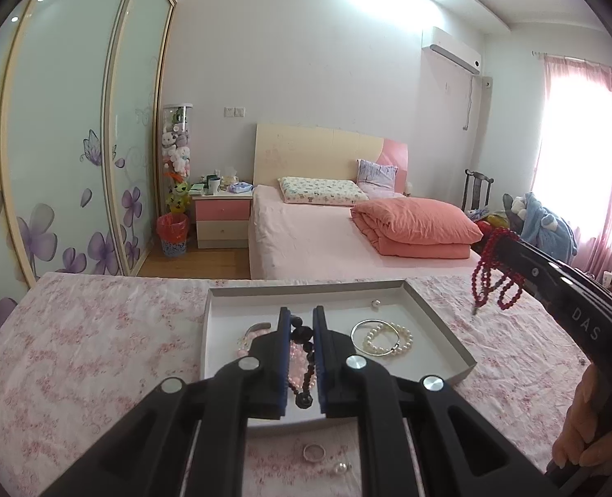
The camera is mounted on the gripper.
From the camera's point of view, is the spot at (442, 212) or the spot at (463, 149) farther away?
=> The spot at (463, 149).
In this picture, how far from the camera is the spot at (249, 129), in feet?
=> ~6.4 feet.
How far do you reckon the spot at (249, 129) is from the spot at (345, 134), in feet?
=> ~2.8 feet.
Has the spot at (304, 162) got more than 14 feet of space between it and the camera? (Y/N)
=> N.
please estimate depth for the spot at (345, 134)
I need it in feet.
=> ~6.8 feet.
